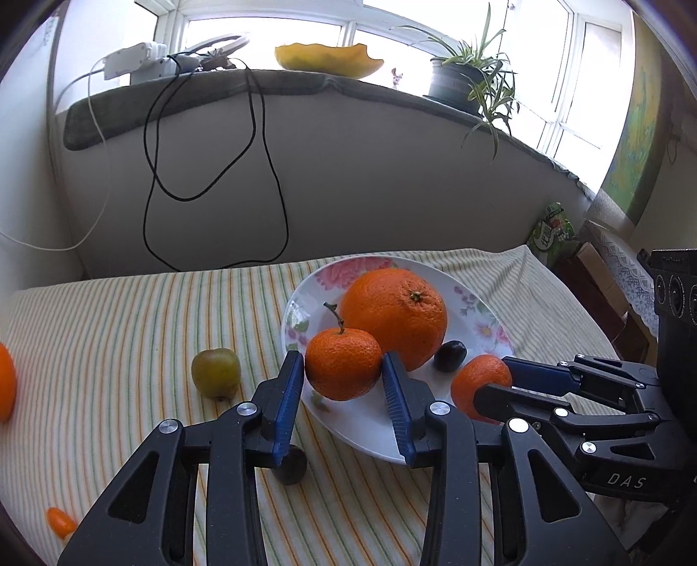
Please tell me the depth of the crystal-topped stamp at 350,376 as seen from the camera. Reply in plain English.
The camera can't see the crystal-topped stamp from here.
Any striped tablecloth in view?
yes
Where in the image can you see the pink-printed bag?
I can't answer that: there isn't a pink-printed bag in the photo.
